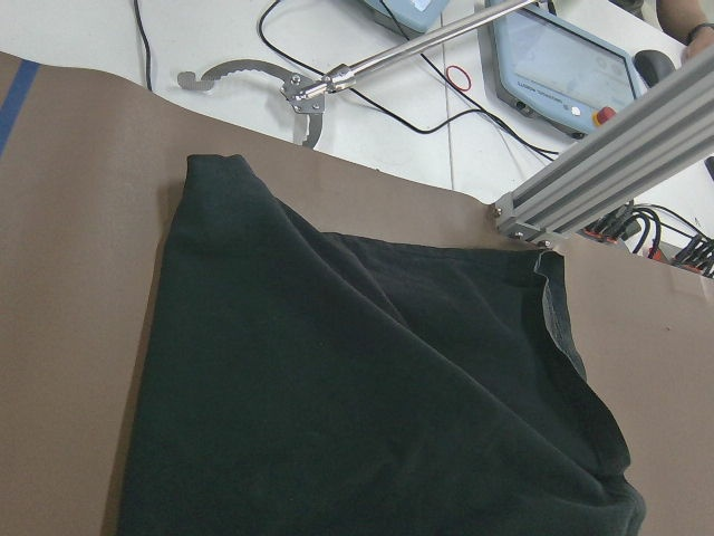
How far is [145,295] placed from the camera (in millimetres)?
306

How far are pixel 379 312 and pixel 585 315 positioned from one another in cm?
23.3

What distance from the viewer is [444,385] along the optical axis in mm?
349

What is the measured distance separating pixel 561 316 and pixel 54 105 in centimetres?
41.6

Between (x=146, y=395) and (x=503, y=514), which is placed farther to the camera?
(x=503, y=514)

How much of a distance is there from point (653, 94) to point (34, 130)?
390 mm

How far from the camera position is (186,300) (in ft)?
1.035

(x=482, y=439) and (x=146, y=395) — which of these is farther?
(x=482, y=439)

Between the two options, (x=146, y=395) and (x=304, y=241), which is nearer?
(x=146, y=395)

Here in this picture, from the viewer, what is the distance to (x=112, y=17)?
0.495 metres

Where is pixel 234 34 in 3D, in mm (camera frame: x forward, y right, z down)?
(558, -132, -255)

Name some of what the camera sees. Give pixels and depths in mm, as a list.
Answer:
- aluminium frame post (602, 155): 366 mm

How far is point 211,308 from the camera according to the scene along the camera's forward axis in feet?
1.051

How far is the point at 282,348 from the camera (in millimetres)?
328

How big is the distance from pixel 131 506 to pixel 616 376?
0.397m

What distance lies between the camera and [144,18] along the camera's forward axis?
0.512 metres

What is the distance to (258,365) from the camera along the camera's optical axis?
0.319m

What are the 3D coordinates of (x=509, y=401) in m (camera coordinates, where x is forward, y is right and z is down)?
(0.396, 0.116, 0.099)
